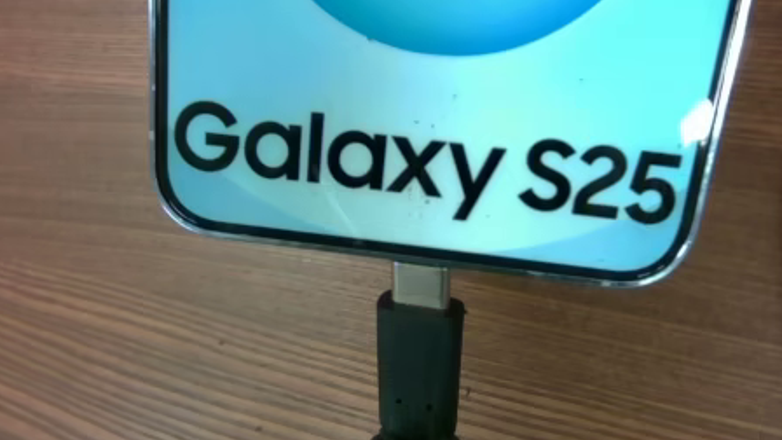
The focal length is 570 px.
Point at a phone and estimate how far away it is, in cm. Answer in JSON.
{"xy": [444, 100], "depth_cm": 6.8}
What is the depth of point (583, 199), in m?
0.069
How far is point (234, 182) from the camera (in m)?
0.073
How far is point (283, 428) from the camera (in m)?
0.312
